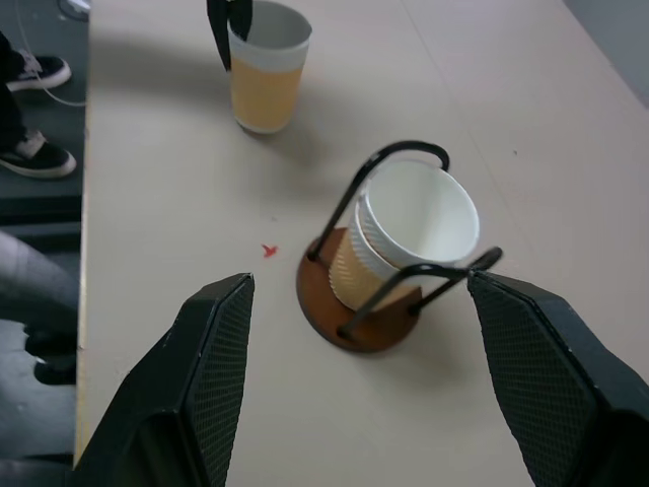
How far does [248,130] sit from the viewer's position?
372 mm

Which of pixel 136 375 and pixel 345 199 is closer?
pixel 136 375

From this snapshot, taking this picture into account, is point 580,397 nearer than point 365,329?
Yes

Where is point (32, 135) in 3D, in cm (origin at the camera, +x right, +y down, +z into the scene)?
(-77.1, -29.2, 106.8)

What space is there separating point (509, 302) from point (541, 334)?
0.041 ft

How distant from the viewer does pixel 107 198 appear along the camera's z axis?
300 mm

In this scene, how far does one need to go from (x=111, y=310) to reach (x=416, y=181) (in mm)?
216

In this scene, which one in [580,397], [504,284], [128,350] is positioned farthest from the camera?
[128,350]

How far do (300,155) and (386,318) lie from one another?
170 millimetres

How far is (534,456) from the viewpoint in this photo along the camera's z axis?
73mm

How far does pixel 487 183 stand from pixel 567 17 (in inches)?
21.04

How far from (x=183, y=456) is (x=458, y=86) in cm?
54.8

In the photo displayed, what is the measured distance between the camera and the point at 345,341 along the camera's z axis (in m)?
0.289

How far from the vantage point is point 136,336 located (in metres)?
0.261

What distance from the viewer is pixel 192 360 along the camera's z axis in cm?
6.5

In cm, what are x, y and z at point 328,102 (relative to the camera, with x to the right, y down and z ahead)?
(0.9, -14.8, 42.1)

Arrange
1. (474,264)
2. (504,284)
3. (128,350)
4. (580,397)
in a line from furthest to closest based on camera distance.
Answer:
(128,350) > (474,264) > (504,284) > (580,397)

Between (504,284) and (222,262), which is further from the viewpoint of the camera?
(222,262)

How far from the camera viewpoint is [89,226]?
28.7 cm

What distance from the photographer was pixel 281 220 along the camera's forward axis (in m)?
0.335

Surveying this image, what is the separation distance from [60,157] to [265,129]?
3.331 ft

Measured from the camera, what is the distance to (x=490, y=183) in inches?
17.20

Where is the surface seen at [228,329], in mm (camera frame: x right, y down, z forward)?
(-18, 17, 80)
